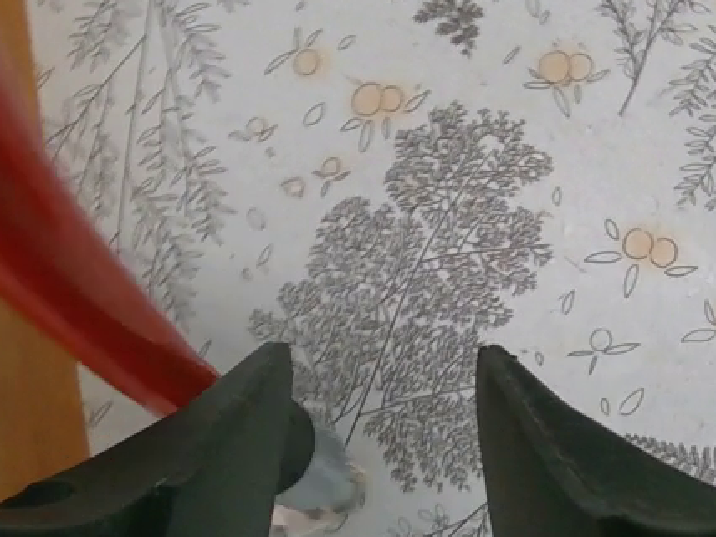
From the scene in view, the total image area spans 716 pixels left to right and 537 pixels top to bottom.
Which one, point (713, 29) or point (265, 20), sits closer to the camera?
point (713, 29)

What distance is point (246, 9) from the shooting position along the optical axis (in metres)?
0.240

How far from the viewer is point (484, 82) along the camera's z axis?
226mm

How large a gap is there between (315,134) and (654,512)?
0.186 m

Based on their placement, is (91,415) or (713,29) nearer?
(713,29)

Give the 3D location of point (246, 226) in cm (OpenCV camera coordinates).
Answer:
(-3.6, -1.4, 23.6)

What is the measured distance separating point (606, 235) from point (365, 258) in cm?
7.5

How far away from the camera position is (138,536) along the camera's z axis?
6.4 cm

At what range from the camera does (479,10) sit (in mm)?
228

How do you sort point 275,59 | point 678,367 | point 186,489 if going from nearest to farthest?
point 186,489 < point 678,367 < point 275,59

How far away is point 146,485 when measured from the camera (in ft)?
0.253

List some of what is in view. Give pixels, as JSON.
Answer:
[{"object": "cable", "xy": [15, 225]}]

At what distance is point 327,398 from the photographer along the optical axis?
0.229 metres

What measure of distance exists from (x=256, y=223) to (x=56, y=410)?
0.085 metres

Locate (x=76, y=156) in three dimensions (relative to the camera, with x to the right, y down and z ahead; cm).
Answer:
(-9.5, -3.8, 24.7)

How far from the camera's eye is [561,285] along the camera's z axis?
0.219 metres

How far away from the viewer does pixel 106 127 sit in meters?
0.246
